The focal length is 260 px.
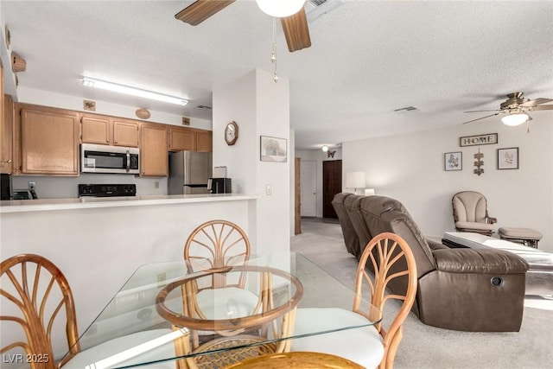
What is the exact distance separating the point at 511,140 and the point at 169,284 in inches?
237

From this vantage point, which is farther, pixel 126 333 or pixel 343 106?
pixel 343 106

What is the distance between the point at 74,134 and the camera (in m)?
3.43

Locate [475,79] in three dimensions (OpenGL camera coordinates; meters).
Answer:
(2.23, 1.18, -2.89)

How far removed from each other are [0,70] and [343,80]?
286 cm

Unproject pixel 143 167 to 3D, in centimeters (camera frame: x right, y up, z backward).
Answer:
(-205, 27, -397)

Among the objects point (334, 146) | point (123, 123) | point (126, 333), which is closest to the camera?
point (126, 333)

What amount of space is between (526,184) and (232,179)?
5.16m

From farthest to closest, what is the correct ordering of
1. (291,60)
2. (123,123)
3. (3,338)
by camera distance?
1. (123,123)
2. (291,60)
3. (3,338)

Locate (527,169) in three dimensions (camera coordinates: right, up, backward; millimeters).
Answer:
(4425, 259, -4551)

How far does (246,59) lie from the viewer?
2418 mm

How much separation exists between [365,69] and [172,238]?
251 cm

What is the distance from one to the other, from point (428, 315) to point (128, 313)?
2178 millimetres

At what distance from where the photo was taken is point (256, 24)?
6.17 ft

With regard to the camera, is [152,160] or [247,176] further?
[152,160]

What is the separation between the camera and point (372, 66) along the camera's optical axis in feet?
8.54

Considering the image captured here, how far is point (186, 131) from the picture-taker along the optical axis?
4.42m

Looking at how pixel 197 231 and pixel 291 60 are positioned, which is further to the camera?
pixel 291 60

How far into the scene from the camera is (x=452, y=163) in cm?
538

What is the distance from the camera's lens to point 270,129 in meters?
2.78

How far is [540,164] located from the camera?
14.5ft

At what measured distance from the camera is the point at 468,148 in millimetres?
5203

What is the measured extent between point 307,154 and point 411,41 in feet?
23.0
